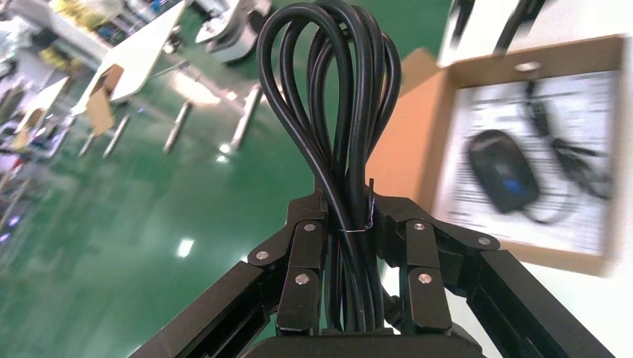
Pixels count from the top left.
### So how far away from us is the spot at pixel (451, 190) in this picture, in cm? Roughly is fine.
41 centimeters

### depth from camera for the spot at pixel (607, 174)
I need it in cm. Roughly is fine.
33 centimeters

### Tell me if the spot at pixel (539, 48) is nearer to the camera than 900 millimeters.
yes

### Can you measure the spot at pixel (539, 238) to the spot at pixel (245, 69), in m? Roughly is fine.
2.42 meters

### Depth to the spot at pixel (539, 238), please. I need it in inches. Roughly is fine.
13 inches

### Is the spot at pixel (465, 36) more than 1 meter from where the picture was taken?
no

